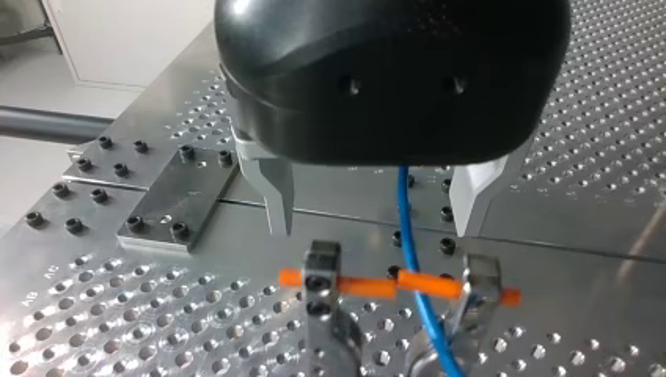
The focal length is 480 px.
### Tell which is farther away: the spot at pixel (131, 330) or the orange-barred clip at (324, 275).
spot at pixel (131, 330)

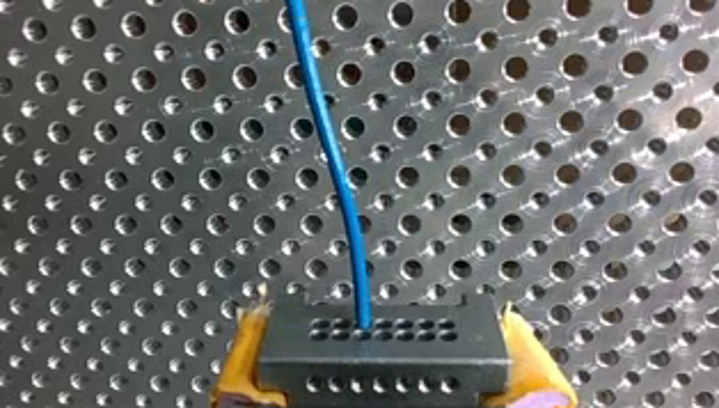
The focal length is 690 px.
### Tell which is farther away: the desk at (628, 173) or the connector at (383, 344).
desk

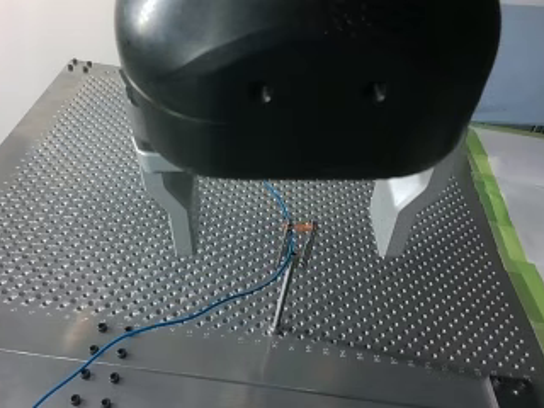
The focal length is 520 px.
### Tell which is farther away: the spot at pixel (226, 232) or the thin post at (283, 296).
spot at pixel (226, 232)

